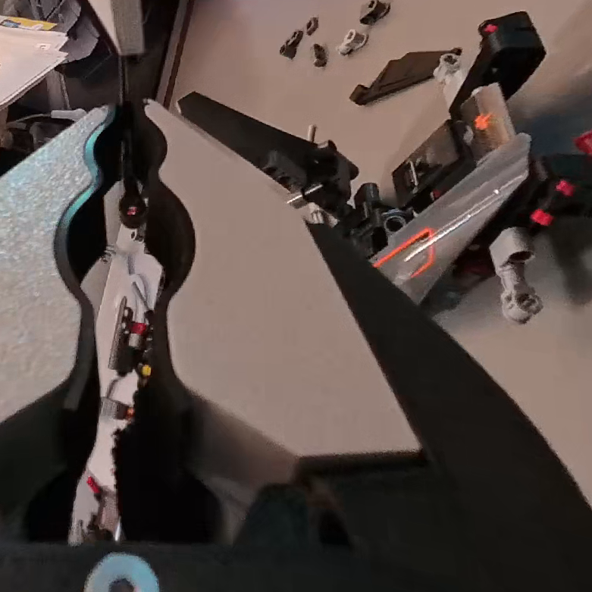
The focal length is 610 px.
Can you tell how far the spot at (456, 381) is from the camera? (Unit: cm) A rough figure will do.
8 cm.
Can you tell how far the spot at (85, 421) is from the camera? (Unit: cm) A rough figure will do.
7 cm.
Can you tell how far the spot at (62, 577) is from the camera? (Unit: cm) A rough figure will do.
5 cm.
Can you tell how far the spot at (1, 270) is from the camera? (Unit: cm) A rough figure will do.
8 cm.
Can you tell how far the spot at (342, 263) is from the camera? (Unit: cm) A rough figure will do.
9 cm.
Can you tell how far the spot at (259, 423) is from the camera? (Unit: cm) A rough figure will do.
7 cm.
